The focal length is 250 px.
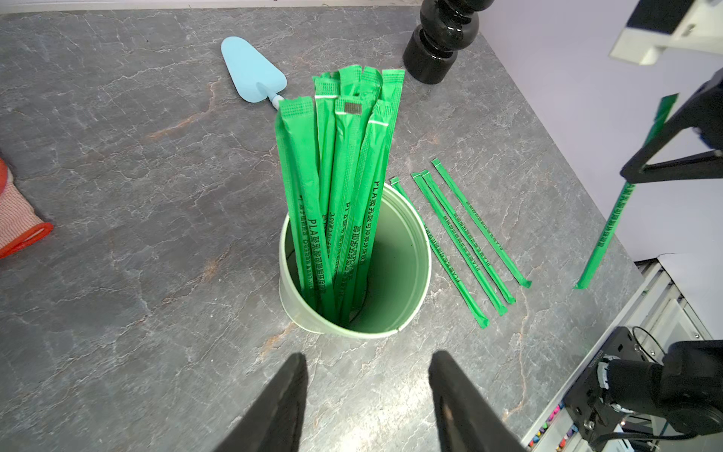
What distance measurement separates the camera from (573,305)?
16.57 inches

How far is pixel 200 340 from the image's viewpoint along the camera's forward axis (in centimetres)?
25.3

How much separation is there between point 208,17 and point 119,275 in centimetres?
36.3

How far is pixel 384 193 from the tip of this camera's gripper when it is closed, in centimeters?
11.4

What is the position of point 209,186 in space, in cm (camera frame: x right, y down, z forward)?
(-18.5, -4.0, 30.3)

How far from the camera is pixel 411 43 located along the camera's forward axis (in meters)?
0.463

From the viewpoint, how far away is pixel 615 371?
13.95 inches

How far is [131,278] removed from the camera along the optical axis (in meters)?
0.252

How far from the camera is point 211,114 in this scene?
33.3cm

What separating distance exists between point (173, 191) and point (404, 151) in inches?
12.59

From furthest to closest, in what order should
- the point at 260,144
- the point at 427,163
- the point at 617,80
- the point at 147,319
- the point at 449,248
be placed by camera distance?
the point at 617,80
the point at 427,163
the point at 449,248
the point at 260,144
the point at 147,319

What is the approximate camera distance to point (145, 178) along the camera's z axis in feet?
0.935

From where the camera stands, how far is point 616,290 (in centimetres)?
46.5

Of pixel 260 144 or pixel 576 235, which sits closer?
pixel 260 144

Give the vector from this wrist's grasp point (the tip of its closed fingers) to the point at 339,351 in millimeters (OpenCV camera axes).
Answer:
(-28, 86, 193)

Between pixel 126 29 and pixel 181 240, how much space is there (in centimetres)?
28.8

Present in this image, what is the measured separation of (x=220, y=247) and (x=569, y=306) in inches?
20.70

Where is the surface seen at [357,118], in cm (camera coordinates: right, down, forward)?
(-0.4, -5.1, 13.2)

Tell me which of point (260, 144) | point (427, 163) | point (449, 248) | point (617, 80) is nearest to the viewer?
point (260, 144)

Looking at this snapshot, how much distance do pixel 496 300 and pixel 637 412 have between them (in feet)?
0.673

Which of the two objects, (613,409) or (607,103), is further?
(607,103)

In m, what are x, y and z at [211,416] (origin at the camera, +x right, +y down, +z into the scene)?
(-0.143, 0.169, 0.237)

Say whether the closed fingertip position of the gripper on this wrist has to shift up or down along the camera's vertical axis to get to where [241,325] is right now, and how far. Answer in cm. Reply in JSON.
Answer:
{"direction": "down", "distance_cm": 5.1}

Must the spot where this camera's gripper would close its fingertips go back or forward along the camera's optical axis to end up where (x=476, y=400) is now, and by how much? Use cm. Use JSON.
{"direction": "back", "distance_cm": 2.5}

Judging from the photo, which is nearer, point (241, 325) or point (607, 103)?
point (241, 325)

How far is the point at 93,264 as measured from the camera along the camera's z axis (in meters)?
0.246

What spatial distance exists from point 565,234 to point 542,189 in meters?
0.087
